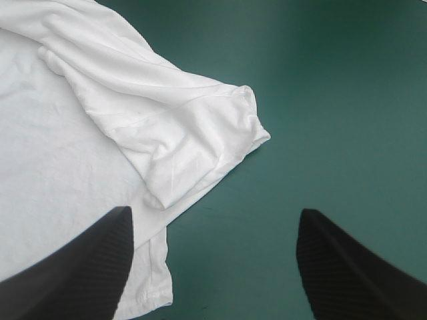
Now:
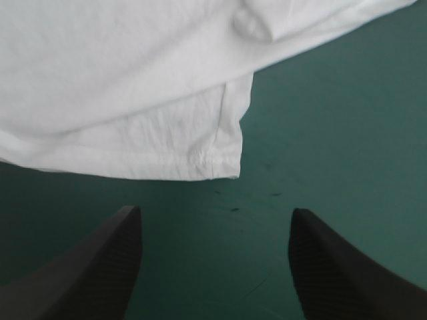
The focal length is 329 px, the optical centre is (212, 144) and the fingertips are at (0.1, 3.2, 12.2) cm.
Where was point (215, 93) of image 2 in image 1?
[144, 248]
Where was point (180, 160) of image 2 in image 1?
[131, 303]
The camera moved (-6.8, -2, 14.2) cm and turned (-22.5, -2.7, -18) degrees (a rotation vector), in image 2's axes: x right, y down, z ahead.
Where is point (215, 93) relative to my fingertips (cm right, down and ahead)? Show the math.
Match in image 1: (144, 248)
Lens distortion: small
Corrected for the turn = (144, 248) rotated by (22.5, 2.7, 18) degrees = (154, 95)
Parallax in x = 154 - 215 = -61 px
Pixels from centre = 154 - 212 = -58 px
Depth = (focal length × move right - pixels from centre × move ahead) / parallax = (329 × (-6.8) - (-58) × 14.2) / (-61) = (-2237.2 - (-823.6)) / (-61) = -1413.6 / (-61) = 23.2 cm
Right of the camera = (x - centre x) × depth / focal length = (215 - 212) × 23.2 / 329 = 0.2 cm
Down from the camera = (y - centre y) × depth / focal length = (93 - 144) × 23.2 / 329 = -3.6 cm
From the fingertips = (right, down, depth) - fingertips = (0.2, -3.6, 23.2) - (0.1, 3.2, 12.2) = (0.1, -6.8, 11.0) cm
Would closing now pinch that exact spot? no
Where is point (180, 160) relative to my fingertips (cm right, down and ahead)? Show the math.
Match in image 1: (131, 303)
Lens distortion: small
Corrected for the turn = (131, 303) rotated by (22.5, 2.7, 18) degrees = (132, 137)
Parallax in x = 132 - 180 = -48 px
Pixels from centre = 132 - 212 = -80 px
Depth = (focal length × move right - pixels from centre × move ahead) / parallax = (329 × (-6.8) - (-80) × 14.2) / (-48) = (-2237.2 - (-1136)) / (-48) = -1101.2 / (-48) = 22.9 cm
Right of the camera = (x - centre x) × depth / focal length = (180 - 212) × 22.9 / 329 = -2.2 cm
Down from the camera = (y - centre y) × depth / focal length = (160 - 144) × 22.9 / 329 = 1.1 cm
From the fingertips = (right, down, depth) - fingertips = (-2.2, 1.1, 22.9) - (0.1, 3.2, 12.2) = (-2.3, -2.1, 10.7) cm
Would closing now pinch that exact spot? no
